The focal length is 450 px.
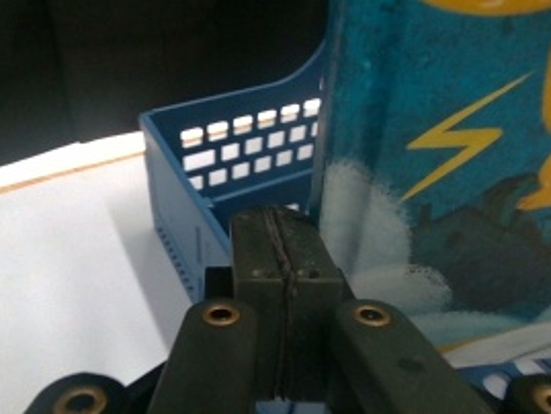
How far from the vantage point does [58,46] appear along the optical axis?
966 mm

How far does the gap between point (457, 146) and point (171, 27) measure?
3.548ft

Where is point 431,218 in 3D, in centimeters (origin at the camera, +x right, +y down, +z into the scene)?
(3.3, 0.2, 10.0)

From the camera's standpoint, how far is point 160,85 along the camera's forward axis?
3.743ft

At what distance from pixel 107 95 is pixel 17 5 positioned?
285 millimetres

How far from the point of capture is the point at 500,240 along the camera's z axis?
127mm

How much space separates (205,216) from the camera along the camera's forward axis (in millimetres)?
185

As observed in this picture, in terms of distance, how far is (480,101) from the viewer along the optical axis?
4.01 inches

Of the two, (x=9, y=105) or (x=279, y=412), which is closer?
(x=279, y=412)

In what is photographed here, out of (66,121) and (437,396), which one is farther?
(66,121)

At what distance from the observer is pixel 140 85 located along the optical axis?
1119 mm

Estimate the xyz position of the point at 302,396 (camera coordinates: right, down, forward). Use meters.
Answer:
(0.005, 0.033, 0.079)

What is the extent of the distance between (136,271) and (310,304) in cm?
21.9

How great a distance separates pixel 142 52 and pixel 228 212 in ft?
3.26

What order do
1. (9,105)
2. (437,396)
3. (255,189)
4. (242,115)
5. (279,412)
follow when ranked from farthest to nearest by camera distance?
(9,105) → (242,115) → (255,189) → (279,412) → (437,396)

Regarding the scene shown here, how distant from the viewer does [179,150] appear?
26.9 cm

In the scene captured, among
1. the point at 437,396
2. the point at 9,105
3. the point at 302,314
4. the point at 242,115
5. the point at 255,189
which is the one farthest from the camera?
the point at 9,105

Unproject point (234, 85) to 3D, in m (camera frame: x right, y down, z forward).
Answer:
(-0.114, -0.330, 1.211)

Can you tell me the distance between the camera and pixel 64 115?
3.529 feet

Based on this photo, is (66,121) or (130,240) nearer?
(130,240)

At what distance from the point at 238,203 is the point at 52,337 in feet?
0.43

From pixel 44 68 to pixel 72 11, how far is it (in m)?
0.15

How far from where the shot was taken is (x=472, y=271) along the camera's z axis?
0.13m
